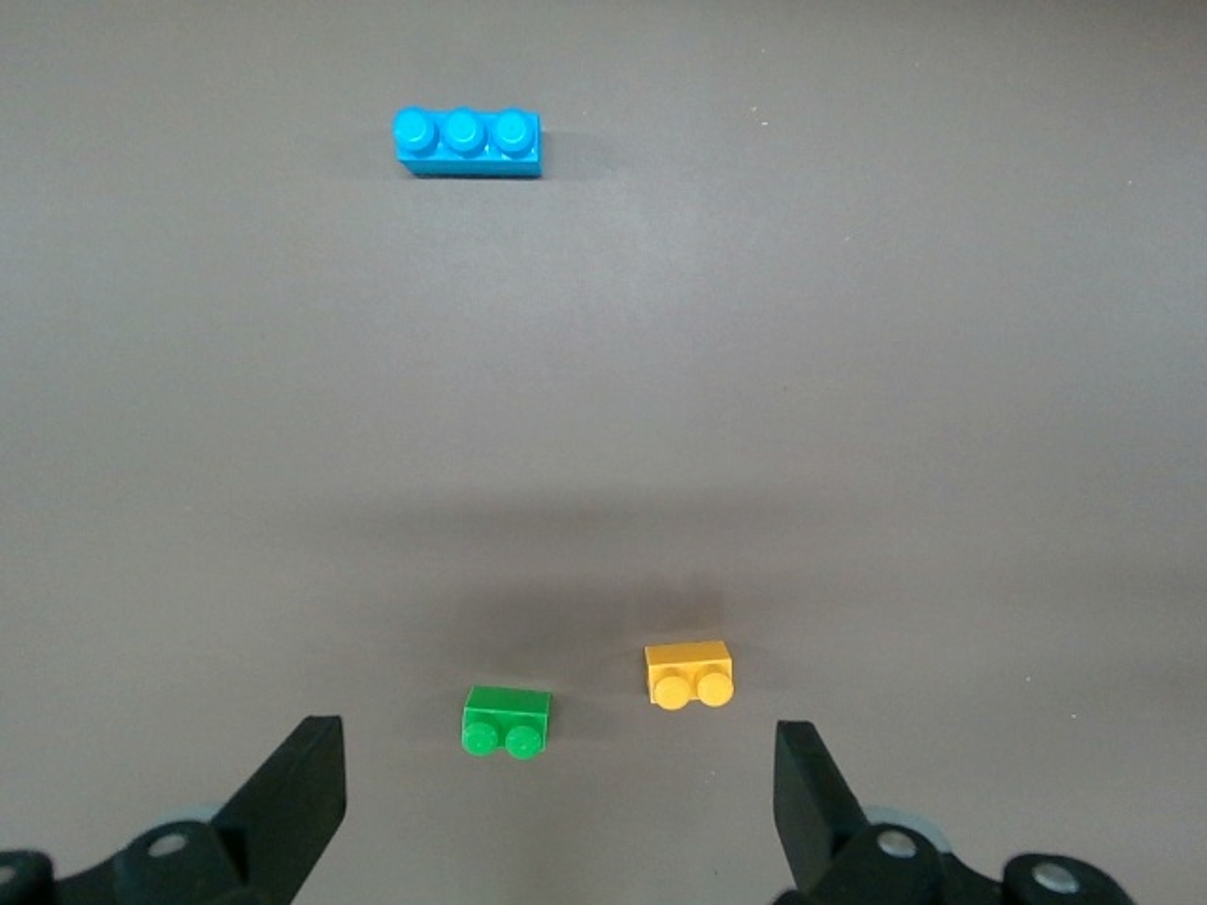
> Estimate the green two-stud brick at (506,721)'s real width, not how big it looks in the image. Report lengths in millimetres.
63 millimetres
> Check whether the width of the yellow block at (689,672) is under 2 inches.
no
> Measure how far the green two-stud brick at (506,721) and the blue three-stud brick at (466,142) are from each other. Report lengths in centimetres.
40.5 centimetres
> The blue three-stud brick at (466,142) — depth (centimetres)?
47.2 centimetres
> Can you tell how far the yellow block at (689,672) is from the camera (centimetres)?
54.1 centimetres
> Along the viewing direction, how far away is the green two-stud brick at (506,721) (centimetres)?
53.9 centimetres
